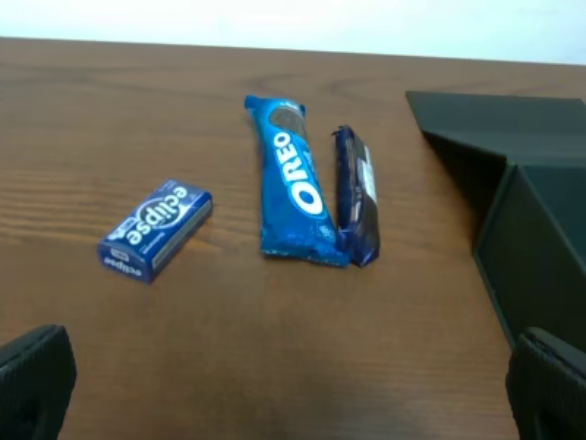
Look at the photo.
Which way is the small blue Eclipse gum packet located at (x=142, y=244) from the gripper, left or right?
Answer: Left.
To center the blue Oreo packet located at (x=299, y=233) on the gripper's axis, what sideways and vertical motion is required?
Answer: Right: 0.7 cm / down: 8.8 cm.
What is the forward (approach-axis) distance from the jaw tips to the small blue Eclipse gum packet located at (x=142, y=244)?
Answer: 17.7 cm.
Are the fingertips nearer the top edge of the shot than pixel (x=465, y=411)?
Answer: Yes.
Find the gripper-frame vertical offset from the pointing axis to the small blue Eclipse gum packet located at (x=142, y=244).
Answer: Down: 9.1 cm.
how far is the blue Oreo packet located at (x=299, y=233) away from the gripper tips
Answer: 20.5 cm.
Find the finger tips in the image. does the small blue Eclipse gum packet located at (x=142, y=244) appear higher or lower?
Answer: Higher.
